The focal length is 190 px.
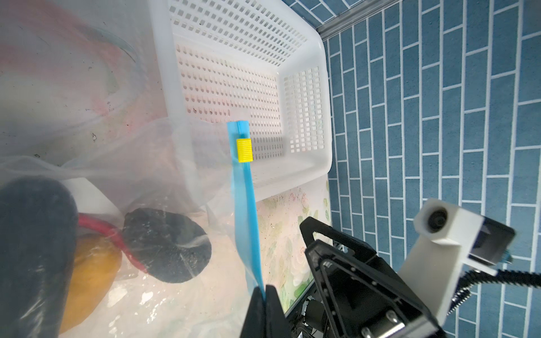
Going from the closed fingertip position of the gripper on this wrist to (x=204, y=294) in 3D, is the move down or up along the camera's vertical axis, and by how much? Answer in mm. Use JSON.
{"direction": "down", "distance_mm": 118}

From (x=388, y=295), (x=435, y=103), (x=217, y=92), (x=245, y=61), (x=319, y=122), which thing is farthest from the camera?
(x=435, y=103)

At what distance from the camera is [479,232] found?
0.13 m

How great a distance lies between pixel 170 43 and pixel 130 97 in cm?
10.8

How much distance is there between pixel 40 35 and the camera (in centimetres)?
18.4

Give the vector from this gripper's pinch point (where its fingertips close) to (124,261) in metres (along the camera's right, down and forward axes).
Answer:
(-0.153, 0.028, 0.116)

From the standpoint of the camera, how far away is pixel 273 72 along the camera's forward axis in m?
0.44

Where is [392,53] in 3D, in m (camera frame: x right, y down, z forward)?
(0.373, -0.353, 0.546)

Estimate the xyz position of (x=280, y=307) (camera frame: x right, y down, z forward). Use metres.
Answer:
(0.007, 0.047, 0.077)

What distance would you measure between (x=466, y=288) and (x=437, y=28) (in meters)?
0.63

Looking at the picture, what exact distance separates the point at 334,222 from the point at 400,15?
0.64 meters

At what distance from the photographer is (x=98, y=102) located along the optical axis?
0.704ft

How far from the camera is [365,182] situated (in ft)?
2.18

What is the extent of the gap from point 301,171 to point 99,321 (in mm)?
337

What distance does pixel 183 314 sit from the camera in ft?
0.94

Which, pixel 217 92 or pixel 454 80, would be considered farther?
pixel 454 80

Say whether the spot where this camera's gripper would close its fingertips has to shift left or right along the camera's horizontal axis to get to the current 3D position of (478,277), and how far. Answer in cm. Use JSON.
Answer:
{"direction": "right", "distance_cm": 14.9}

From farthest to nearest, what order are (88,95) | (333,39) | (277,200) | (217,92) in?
(333,39) → (277,200) → (217,92) → (88,95)

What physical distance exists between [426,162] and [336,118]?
299mm

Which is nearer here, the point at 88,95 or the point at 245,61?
the point at 88,95

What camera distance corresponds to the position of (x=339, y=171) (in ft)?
2.36

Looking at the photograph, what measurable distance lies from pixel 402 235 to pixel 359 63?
1.766ft

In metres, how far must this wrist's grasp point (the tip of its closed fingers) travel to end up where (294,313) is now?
0.49

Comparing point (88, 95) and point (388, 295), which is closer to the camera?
point (388, 295)

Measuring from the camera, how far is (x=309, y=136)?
1.403 feet

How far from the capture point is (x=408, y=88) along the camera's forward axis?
1.770 feet

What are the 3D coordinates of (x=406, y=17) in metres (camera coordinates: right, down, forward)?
(0.386, -0.423, 0.513)
